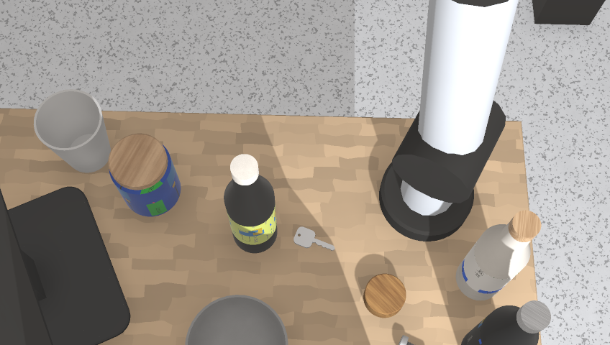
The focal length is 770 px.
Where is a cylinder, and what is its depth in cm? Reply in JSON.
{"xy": [384, 295], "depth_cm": 98.1}
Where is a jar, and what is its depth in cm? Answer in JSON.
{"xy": [144, 175], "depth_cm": 94.6}
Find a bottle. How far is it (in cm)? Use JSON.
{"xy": [511, 325], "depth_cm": 80.2}
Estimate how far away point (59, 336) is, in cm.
97.4
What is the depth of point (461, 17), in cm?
61.4
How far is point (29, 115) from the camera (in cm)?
110.0
